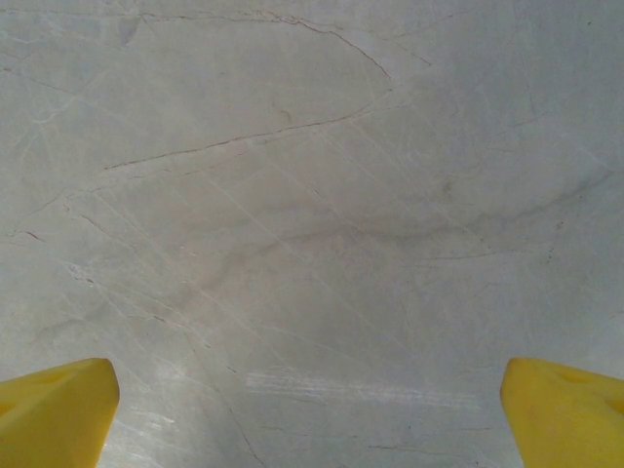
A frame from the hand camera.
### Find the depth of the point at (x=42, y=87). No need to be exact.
Roughly 14 centimeters.

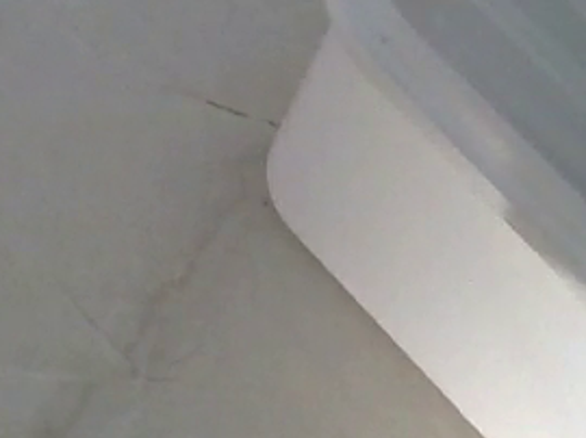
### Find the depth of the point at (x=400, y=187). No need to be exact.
Roughly 15 centimeters.

